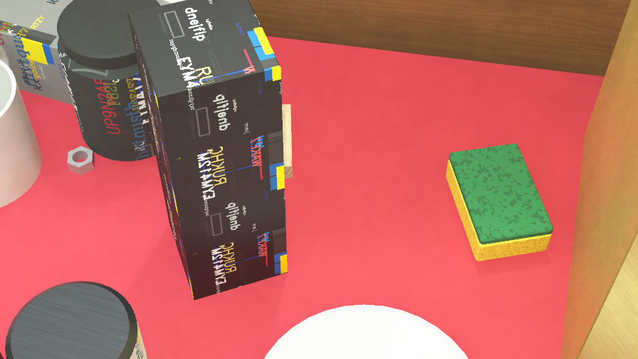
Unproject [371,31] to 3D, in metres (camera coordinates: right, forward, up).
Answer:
(0.048, 0.853, 0.136)

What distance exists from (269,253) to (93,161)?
18.2cm

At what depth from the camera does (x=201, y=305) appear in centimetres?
66.1

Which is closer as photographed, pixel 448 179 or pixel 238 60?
pixel 238 60

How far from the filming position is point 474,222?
67.5cm

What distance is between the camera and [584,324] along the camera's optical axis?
565 millimetres

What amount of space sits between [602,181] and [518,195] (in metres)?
0.086

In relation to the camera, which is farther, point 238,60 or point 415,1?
point 415,1

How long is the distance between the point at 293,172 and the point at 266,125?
0.192m

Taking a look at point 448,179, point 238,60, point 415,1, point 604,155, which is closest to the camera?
point 238,60

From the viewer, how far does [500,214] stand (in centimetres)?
67.9

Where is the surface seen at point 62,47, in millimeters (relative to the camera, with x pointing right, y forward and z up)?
(-187, 673, 96)

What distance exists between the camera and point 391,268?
0.682 m

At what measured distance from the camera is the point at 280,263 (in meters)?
0.665

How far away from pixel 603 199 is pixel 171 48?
0.946ft

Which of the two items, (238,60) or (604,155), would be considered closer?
(238,60)

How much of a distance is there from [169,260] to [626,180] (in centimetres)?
33.3

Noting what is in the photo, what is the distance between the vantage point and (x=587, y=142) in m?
0.739

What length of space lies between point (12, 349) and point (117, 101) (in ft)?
0.747

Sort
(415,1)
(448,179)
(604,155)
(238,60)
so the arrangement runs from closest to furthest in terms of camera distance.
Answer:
(238,60)
(604,155)
(448,179)
(415,1)

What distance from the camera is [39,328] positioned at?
0.523 meters

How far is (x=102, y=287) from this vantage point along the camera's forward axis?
0.541 m

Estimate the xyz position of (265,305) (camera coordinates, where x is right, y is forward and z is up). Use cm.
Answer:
(-3.8, 66.1, -9.0)
